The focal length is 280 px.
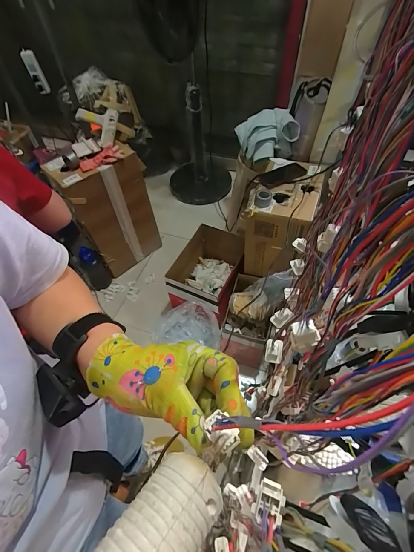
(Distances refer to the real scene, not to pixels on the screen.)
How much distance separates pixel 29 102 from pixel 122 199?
95.1 centimetres

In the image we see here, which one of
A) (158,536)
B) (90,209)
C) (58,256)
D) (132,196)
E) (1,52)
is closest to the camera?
(158,536)

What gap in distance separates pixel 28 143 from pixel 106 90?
0.600 metres

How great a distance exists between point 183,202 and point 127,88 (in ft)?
2.480

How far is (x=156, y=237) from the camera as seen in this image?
146.4cm

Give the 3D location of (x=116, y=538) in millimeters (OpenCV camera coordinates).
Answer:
(-42, 122, 131)

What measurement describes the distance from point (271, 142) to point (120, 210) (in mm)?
714

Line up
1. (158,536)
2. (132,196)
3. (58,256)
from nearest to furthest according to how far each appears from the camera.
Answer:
(158,536)
(58,256)
(132,196)

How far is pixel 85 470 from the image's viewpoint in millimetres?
323

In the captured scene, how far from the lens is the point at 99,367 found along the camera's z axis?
0.246 meters

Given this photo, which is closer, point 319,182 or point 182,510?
point 182,510

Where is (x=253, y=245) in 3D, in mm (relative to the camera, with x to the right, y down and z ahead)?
(175, -114, 1058)

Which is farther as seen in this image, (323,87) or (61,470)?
(323,87)

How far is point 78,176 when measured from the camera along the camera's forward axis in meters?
1.073

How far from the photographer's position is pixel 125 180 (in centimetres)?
122.2

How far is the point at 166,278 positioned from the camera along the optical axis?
1.155 metres

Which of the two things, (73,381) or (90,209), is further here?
(90,209)

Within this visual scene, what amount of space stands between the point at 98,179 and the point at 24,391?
101.8cm

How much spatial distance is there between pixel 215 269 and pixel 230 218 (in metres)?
0.320

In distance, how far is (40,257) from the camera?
292 mm

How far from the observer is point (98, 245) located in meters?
1.273

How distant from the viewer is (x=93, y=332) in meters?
0.275

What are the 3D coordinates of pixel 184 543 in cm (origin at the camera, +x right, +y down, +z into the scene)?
(-1.1, 12.7, 13.4)
